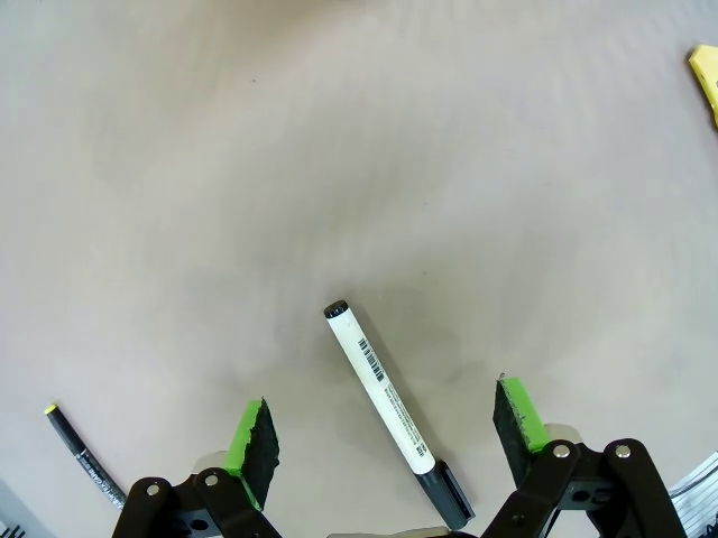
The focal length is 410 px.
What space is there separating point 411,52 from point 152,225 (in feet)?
0.408

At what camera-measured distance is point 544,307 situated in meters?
0.154

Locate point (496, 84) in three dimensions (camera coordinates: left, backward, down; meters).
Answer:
(-0.051, -0.132, -0.069)

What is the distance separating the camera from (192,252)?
6.22 inches

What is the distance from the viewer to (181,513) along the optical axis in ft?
0.281

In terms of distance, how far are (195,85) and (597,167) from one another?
161mm

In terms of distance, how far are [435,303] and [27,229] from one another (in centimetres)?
20.6

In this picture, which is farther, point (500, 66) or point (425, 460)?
point (425, 460)

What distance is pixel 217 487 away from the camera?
0.091m

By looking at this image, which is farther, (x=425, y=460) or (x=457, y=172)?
(x=425, y=460)

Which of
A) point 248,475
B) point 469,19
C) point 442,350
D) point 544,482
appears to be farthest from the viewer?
point 442,350

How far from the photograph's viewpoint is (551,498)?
0.241 feet

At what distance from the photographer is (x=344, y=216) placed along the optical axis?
0.150 metres

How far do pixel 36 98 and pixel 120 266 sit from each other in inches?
3.99

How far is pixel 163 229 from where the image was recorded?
15.6cm

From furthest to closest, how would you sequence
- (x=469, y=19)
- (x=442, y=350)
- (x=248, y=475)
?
(x=442, y=350) > (x=469, y=19) > (x=248, y=475)

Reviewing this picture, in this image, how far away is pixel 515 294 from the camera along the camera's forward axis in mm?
153

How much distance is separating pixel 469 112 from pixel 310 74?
6.0 centimetres

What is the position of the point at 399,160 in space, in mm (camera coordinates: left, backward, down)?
(-15, -143, -41)

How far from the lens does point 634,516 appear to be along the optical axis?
63 millimetres

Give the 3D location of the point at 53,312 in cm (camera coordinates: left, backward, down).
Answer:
(16.1, -17.3, 2.0)
